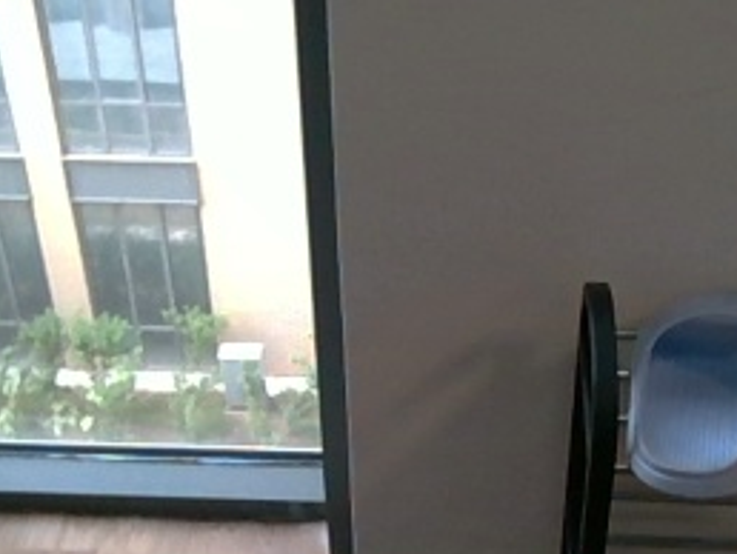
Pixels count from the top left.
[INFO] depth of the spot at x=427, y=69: 2.7 ft
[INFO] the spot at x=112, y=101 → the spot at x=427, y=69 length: 2.3 ft
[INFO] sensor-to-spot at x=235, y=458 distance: 5.1 ft
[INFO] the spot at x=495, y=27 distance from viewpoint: 2.6 ft
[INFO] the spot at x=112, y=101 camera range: 4.7 ft
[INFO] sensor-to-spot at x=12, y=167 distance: 4.9 ft
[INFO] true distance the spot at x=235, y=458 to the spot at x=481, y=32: 3.0 ft
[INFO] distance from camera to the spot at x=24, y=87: 4.7 ft
